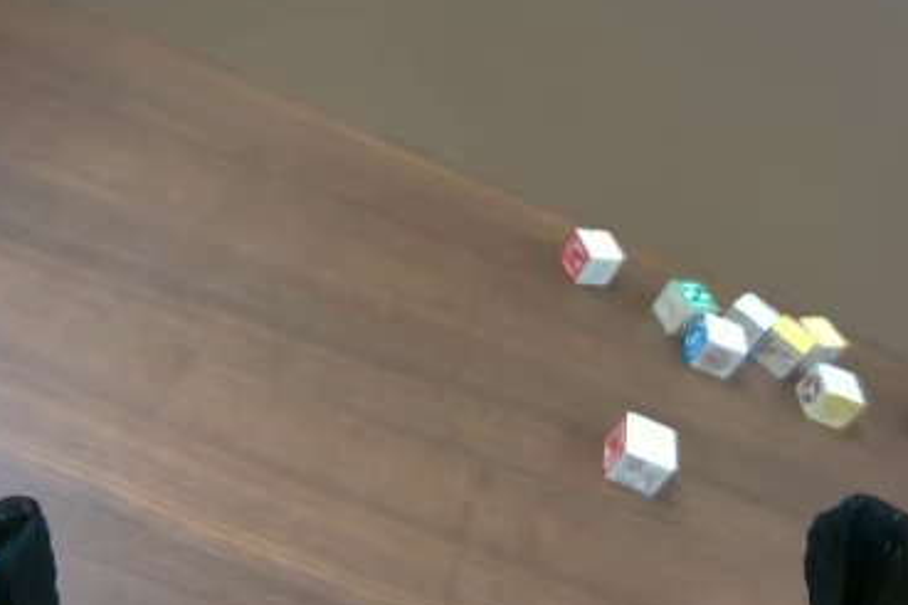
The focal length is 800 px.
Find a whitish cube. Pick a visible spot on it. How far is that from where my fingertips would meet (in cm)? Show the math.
Where the fingertips would meet: pixel (437, 540), depth ≈ 9.5 cm
Whitish cube: pixel (716, 339), depth ≈ 57.1 cm
Ahead = object depth − fingertip depth = 57.1 − 9.5 = 47.6 cm
Right of the fingertips ≈ 19.4 cm
Down from the fingertips ≈ 2.5 cm
Total distance = √(ahead² + right² + down²) = √(47.6² + 19.4² + 2.5²) = 51.5 cm
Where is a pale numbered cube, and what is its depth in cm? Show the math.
Position in the image: (830, 393)
Opposite edges: (807, 372), (852, 417)
Size in the image = √((852 − 807)² + (417 − 372)²) = 64 px
True size ≈ 4.4 cm
Depth = focal length × true size ÷ size in the image = 800 × 4.4 ÷ 64 = 55.0 cm
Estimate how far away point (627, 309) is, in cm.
61.1
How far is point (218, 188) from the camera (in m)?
0.540
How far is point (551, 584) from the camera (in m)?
0.401
